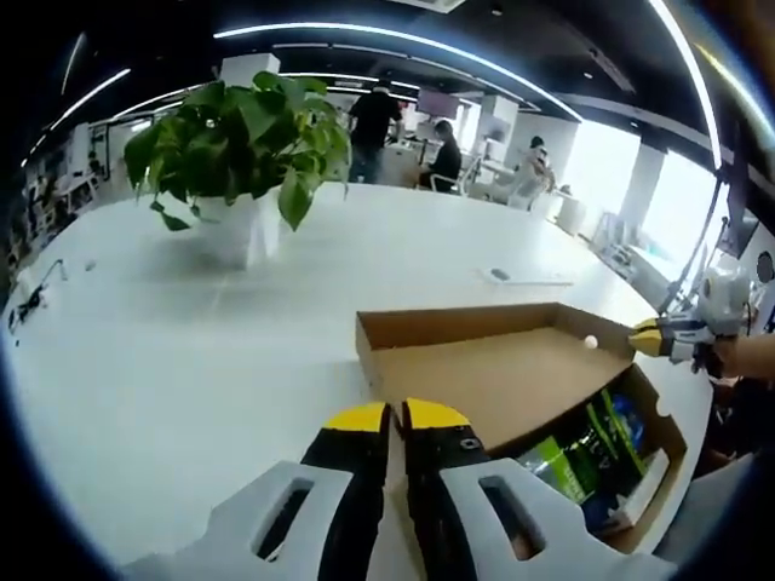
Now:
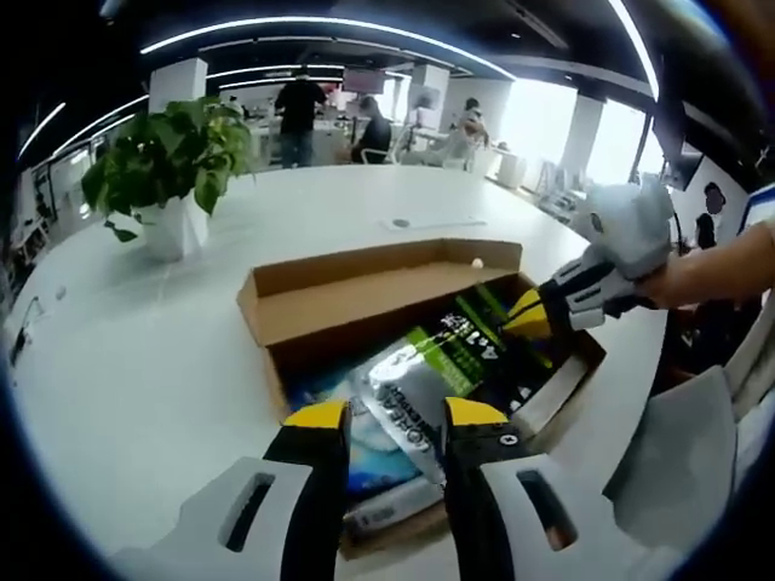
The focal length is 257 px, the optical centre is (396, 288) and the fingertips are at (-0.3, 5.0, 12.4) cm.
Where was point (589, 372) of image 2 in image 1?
[670, 470]
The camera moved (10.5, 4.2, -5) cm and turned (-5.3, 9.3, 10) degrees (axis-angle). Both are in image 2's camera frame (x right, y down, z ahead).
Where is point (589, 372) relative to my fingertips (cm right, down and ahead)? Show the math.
In image 1: (670, 470)
Lens distortion: too large to triangulate
Estimated depth: about 20.4 cm
Right of the camera: about 20.4 cm
Down from the camera: about 8.9 cm
From the fingertips = (right, down, depth) - fingertips = (20.4, 8.9, 20.4) - (-0.3, 5.0, 12.4) = (20.7, 3.9, 8.0) cm
Is that point where the fingertips would close? no
